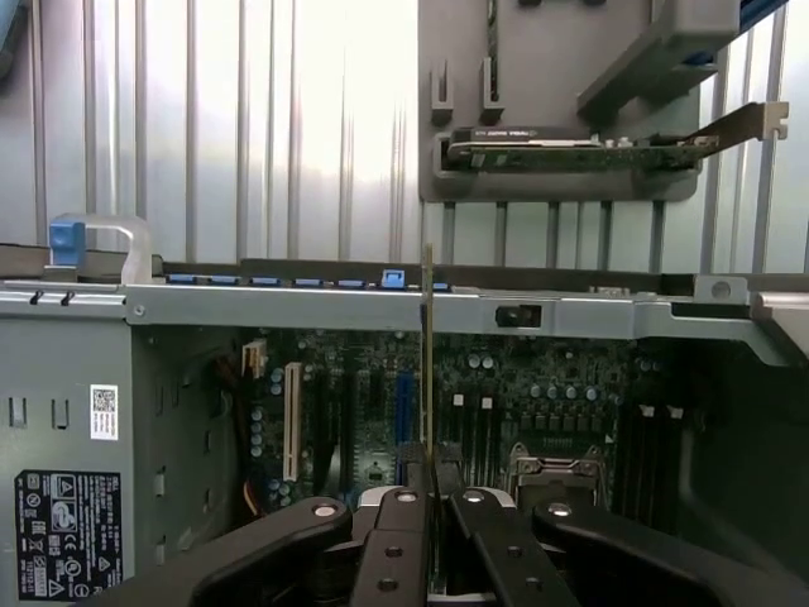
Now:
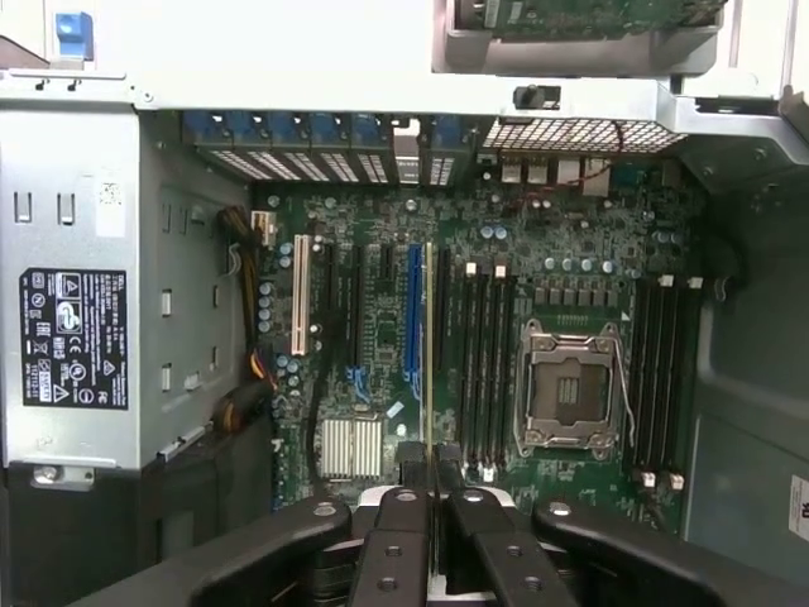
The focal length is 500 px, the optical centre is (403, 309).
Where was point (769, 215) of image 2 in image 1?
[745, 367]
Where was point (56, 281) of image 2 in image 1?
[51, 482]
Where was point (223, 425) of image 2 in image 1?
hidden
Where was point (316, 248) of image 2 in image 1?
[307, 378]
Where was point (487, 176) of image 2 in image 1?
hidden
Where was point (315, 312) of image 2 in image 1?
[306, 436]
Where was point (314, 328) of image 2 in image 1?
[305, 453]
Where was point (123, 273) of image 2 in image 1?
[117, 475]
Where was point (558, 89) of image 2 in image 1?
[538, 308]
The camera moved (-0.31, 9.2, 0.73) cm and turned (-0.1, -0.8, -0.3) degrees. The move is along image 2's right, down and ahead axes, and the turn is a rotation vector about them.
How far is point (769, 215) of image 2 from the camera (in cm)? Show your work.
Match in image 1: (745, 367)
Lens distortion: small
With the camera's turn undone = (745, 367) rotated by (0.1, 0.8, 0.3) degrees = (755, 369)
Parallax in y = 369 − 215 = 154 px
Pixels from centre = 369 − 309 = 60 px
Depth = (focal length × move down − pixels from centre × move ahead) ÷ parallax = (500 × 9.2 − 60 × 0.73) ÷ 154 = (4600 − 43.8) ÷ 154 = 4556.2 ÷ 154 = 29.6 cm
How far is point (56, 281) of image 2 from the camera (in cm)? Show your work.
Match in image 1: (51, 482)
Lens distortion: small
With the camera's turn undone = (51, 482) rotated by (0.1, 0.8, 0.3) degrees = (61, 478)
Parallax in y = 478 − 281 = 197 px
Pixels from centre = 478 − 309 = 169 px
Depth = (focal length × move down − pixels from centre × move ahead) ÷ parallax = (500 × 9.2 − 169 × 0.73) ÷ 197 = (4600 − 123.37) ÷ 197 = 4476.63 ÷ 197 = 22.7 cm
